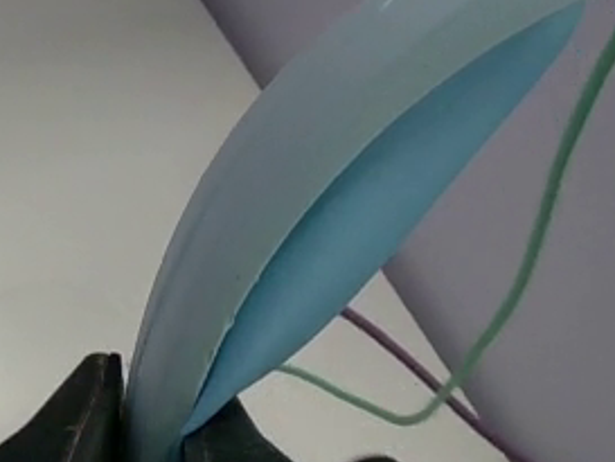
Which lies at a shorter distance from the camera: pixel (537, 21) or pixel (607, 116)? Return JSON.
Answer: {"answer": "pixel (537, 21)"}
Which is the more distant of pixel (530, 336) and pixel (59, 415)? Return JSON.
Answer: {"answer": "pixel (530, 336)"}
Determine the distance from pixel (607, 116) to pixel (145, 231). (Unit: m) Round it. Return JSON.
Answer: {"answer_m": 0.39}
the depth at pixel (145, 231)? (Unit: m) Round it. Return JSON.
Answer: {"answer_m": 0.73}
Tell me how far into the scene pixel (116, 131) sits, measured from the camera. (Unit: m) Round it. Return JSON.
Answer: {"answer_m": 0.76}
